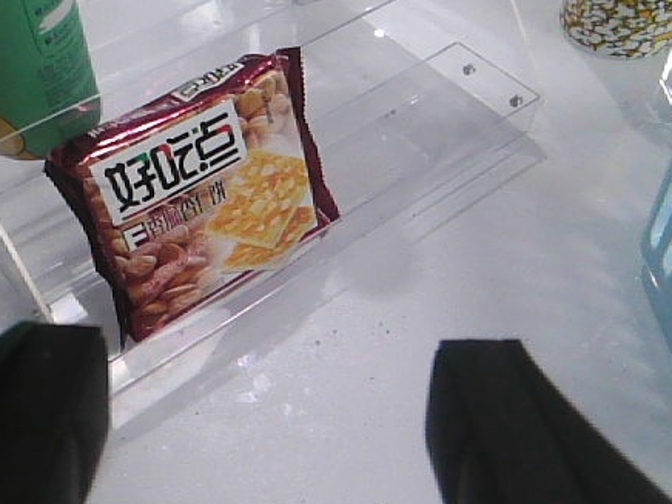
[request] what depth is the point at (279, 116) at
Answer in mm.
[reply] The z-distance from the camera to the point at (279, 116) is 397 mm.
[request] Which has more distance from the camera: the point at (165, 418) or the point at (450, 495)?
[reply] Between the point at (165, 418) and the point at (450, 495), the one that lies farther from the camera is the point at (165, 418).
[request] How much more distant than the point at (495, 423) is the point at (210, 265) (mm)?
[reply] The front-to-back separation from the point at (495, 423) back to the point at (210, 265) is 315 mm.
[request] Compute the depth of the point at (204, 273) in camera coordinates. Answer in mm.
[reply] The z-distance from the camera to the point at (204, 273) is 409 mm.
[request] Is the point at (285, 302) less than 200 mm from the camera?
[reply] No
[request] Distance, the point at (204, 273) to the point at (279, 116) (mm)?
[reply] distance from the point at (204, 273) to the point at (279, 116) is roughly 95 mm
